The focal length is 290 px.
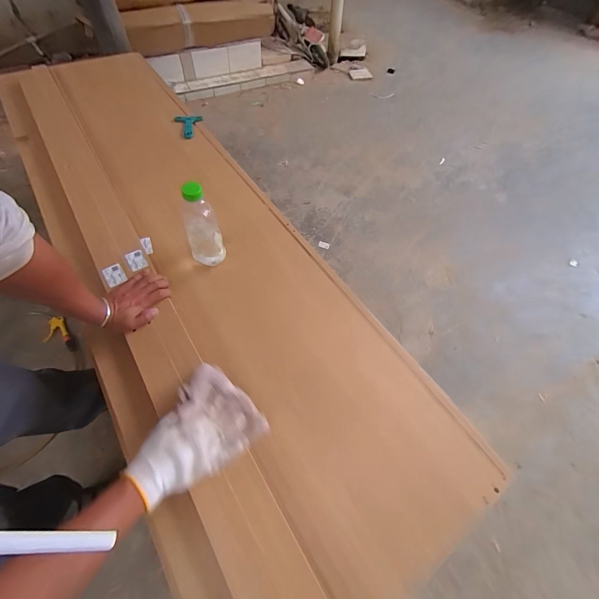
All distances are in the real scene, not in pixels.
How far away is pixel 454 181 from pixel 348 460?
6.576 feet

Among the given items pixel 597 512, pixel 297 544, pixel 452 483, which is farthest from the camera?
pixel 597 512

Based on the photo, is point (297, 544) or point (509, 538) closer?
point (297, 544)

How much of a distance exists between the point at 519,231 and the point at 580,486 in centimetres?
131.2

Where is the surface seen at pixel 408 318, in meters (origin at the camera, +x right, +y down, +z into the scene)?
(0.531, 0.092, 1.401)

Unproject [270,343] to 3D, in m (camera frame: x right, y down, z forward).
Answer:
(-0.071, 0.108, 0.710)

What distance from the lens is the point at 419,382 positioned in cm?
63.7

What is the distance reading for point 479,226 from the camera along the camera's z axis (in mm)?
1778

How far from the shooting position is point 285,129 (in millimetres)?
2114

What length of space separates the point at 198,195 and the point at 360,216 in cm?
120.5

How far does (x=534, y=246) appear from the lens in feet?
5.530

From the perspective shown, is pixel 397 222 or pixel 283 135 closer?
pixel 397 222

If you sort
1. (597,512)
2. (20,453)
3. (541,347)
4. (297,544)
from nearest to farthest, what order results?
(297,544)
(20,453)
(597,512)
(541,347)

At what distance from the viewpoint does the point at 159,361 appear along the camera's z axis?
24.08 inches

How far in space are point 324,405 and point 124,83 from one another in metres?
1.398

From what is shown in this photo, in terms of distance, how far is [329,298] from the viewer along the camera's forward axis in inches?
28.80

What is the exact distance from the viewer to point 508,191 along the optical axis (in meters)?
1.906

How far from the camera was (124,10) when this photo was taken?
168.3 centimetres

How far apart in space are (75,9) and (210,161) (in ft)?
6.593

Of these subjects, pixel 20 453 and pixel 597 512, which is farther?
pixel 597 512

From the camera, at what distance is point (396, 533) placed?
500 mm

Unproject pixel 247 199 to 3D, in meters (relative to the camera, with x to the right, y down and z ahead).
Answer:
(-0.162, -0.309, 0.887)

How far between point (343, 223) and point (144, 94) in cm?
108.1
